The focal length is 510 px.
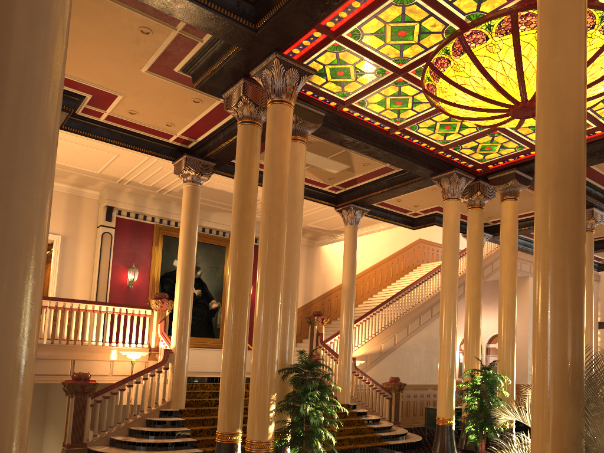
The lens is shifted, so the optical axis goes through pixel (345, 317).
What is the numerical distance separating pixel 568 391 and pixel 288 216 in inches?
213

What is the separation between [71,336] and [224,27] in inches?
259

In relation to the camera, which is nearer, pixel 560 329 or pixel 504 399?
pixel 560 329

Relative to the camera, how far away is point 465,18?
6295 millimetres

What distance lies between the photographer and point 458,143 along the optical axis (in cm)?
973

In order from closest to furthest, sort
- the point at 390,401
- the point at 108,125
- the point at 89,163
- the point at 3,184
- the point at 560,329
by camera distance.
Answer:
the point at 3,184 → the point at 560,329 → the point at 108,125 → the point at 89,163 → the point at 390,401

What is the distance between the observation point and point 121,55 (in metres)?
7.34

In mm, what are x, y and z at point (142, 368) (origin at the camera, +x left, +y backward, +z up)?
(4190, -10783, -1061)

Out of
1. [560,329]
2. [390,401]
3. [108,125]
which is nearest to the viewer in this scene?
[560,329]

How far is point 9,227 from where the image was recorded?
4.62ft

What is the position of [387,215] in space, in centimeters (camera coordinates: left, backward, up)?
(-123, -1432, 286)

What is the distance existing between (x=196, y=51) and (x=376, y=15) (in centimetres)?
260

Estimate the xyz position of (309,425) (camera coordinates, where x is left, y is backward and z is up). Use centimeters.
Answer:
(43, -706, -148)

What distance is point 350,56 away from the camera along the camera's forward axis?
716 centimetres

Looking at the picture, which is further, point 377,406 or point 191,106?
point 377,406

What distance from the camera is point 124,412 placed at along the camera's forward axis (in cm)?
1217

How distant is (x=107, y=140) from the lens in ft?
31.6

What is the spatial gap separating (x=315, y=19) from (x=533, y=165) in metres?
6.15

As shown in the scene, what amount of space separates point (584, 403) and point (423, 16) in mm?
5141

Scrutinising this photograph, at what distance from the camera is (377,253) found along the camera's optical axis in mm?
20666

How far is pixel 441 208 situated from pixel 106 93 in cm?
861

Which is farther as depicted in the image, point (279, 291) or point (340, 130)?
point (340, 130)

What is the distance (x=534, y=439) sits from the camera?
358 centimetres
